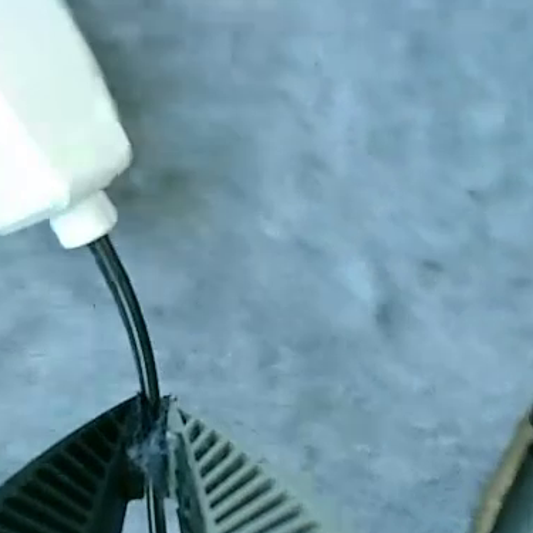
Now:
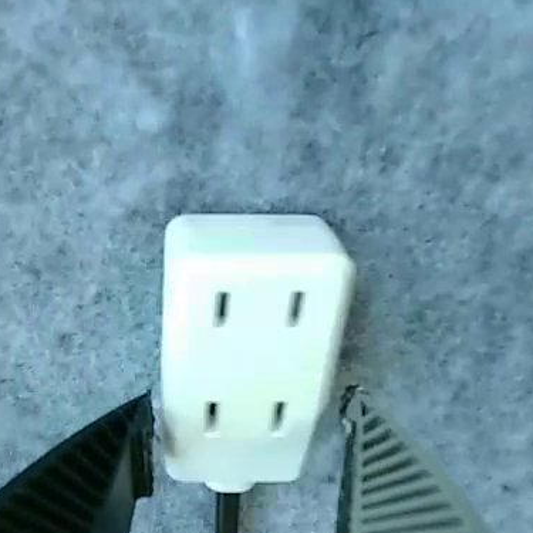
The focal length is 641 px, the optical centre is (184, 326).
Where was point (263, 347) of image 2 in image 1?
out of view
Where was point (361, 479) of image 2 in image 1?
on the gripper
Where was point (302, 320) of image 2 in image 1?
out of view
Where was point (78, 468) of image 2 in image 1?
on the gripper
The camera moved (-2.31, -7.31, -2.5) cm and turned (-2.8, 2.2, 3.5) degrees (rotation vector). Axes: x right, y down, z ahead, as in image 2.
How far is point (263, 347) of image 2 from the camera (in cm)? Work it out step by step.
Same point in image 1: out of view, so can't triangulate
Estimated depth ≈ 10.8 cm
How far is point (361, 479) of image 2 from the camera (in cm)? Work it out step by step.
Same point in image 1: it moves with the camera, so can't triangulate
Estimated depth ≈ 10.1 cm
